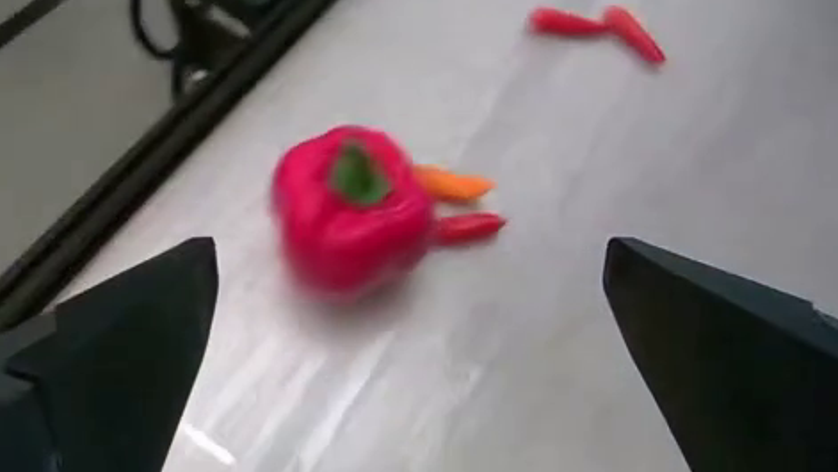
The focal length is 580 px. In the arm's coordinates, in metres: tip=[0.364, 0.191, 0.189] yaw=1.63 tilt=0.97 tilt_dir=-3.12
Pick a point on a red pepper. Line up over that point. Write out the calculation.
Red pepper: at (353, 205)
Spot straight below the gripper: (362, 455)
Offset right in the image ≈ -0.008 m
Offset up in the image ≈ 0.083 m
Image right, in the arm's axes = (cos(yaw), sin(yaw)) = (cos(1.63), sin(1.63)) = (-0.059, 0.998)
Image up, in the arm's axes = (-sin(yaw), cos(yaw)) = (-0.998, -0.059)
Move = offset right · image right + offset up · image up = -0.008 · (-0.059, 0.998) + 0.083 · (-0.998, -0.059) = (-0.082, -0.013) m
Target = tip + move = (0.364, 0.191) + (-0.082, -0.013) = (0.282, 0.178) m
Distance to move = √((-0.082)² + (-0.013)²) = 0.083 m
Lined up already (within 0.02 m)? 0.083 ≥ 0.02, so no
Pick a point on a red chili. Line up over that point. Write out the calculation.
Red chili: at (618, 18)
Spot straight below the gripper: (362, 455)
Offset right in the image ≈ 0.179 m
Offset up in the image ≈ 0.278 m
Image right, in the arm's axes = (cos(yaw), sin(yaw)) = (cos(1.63), sin(1.63)) = (-0.059, 0.998)
Image up, in the arm's axes = (-sin(yaw), cos(yaw)) = (-0.998, -0.059)
Move = offset right · image right + offset up · image up = 0.179 · (-0.059, 0.998) + 0.278 · (-0.998, -0.059) = (-0.288, 0.162) m
Target = tip + move = (0.364, 0.191) + (-0.288, 0.162) = (0.076, 0.353) m
Distance to move = √((-0.288)² + 0.162²) = 0.330 m
Lined up already (within 0.02 m)? 0.330 ≥ 0.02, so no
